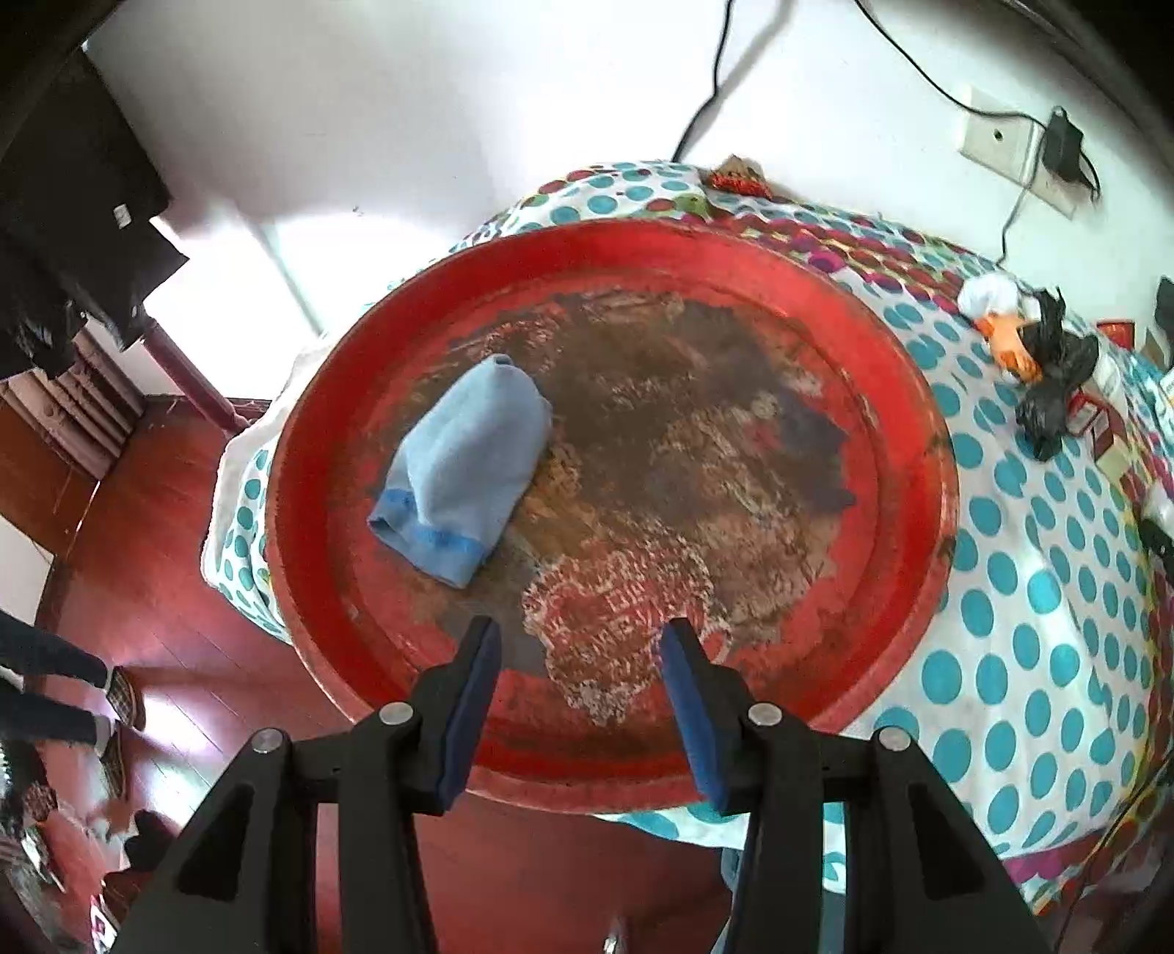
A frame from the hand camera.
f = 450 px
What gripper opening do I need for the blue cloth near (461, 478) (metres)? Maybe 0.059 m.
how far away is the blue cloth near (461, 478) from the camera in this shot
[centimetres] About 18.4 cm from the camera.
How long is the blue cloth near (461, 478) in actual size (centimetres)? Estimated 9.6 cm.
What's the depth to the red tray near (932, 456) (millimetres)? It's about 151 mm away.
